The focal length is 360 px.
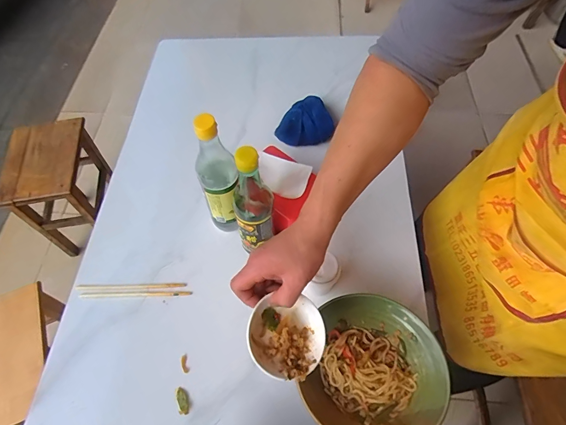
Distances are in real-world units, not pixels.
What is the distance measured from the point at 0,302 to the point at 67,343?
0.449m

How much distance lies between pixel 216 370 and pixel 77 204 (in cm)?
82.4

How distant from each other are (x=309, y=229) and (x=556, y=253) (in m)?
0.310

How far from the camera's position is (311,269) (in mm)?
403

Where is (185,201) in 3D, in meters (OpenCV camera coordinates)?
(-0.205, -0.022, 0.734)

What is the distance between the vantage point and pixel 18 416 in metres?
0.713

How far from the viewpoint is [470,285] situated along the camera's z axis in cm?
68.7

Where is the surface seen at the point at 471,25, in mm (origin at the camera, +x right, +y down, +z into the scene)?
(165, -165, 331)

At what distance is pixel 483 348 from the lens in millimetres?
624

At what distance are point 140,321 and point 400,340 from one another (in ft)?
1.321

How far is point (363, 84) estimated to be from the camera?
1.390ft

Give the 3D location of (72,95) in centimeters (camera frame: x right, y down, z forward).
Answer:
(-113.2, -62.9, 185.1)

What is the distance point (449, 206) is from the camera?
731 mm

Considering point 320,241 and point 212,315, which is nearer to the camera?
point 320,241

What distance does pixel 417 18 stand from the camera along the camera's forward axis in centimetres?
36.0

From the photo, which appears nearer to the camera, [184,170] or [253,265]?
[253,265]

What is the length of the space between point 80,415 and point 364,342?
42.0cm

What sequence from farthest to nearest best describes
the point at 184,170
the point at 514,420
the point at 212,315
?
1. the point at 514,420
2. the point at 184,170
3. the point at 212,315

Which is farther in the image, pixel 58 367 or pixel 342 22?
pixel 342 22

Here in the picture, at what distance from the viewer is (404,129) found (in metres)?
0.426

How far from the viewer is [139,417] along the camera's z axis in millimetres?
488

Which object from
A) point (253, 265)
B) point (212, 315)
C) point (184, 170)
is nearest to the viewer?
point (253, 265)

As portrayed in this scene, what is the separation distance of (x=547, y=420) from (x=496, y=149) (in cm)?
51.7
